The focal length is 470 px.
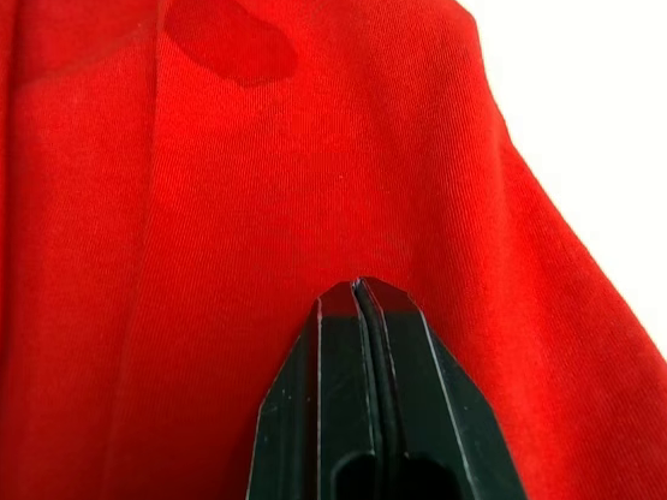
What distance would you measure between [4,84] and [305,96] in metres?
0.072

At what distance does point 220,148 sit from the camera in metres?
0.107

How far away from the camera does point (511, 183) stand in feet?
0.341

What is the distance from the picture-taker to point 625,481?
76 mm

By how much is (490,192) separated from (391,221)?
21 mm

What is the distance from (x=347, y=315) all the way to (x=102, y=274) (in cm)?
5.4

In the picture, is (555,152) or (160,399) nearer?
(160,399)

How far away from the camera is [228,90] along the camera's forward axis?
0.115 metres

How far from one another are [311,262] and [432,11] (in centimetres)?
6.9

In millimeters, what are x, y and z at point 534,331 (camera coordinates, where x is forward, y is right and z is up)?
(89, 38, -15)

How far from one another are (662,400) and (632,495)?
16 mm

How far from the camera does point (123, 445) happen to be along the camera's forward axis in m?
0.081

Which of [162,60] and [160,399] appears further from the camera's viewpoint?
[162,60]

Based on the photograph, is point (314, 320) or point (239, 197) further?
point (239, 197)

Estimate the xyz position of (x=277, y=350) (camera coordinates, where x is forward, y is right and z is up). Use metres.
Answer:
(0.089, -0.011, -0.019)

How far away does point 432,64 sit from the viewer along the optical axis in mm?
110

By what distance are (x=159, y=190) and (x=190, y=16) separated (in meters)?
0.054

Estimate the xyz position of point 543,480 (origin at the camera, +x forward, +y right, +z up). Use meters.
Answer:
(0.077, 0.034, -0.038)

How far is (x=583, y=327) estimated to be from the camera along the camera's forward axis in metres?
0.089

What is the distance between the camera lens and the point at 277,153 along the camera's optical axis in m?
0.108

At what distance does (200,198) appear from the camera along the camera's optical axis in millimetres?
101
